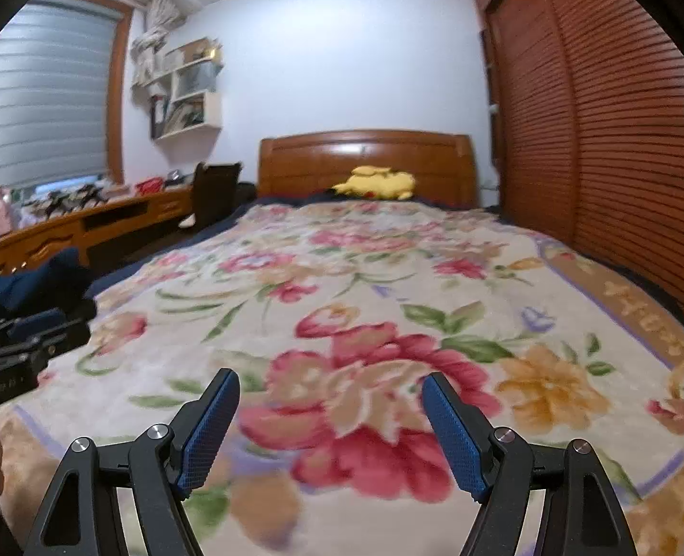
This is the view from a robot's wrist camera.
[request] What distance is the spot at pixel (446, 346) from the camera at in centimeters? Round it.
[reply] About 36 cm.
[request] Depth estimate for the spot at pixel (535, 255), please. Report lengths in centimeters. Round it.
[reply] About 62 cm.
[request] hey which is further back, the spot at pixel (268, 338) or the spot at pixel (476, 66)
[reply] The spot at pixel (476, 66).
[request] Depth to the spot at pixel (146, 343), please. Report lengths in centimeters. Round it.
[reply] About 37 cm.
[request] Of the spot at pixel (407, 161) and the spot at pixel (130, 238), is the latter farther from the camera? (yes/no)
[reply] No.
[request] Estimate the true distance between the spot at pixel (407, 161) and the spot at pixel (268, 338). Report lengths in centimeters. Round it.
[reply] About 169 cm.
